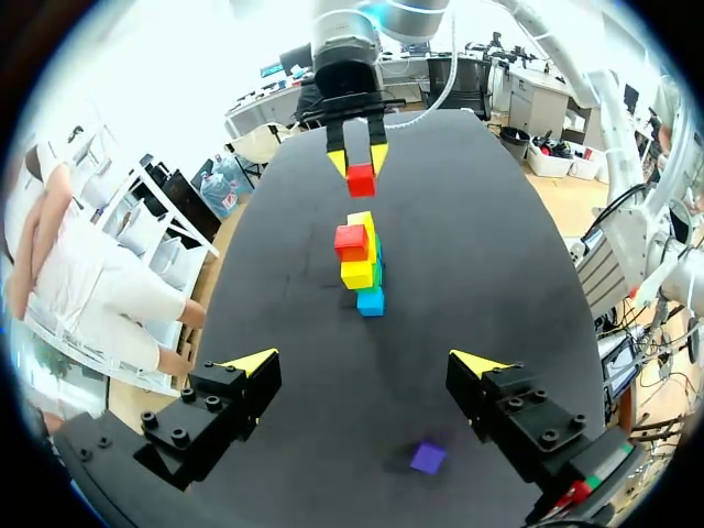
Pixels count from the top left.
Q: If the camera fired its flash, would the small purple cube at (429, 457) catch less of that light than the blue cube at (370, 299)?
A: no
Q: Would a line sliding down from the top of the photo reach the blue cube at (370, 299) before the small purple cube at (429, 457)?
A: yes
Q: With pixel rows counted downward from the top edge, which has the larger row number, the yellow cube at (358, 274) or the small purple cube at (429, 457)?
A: the small purple cube
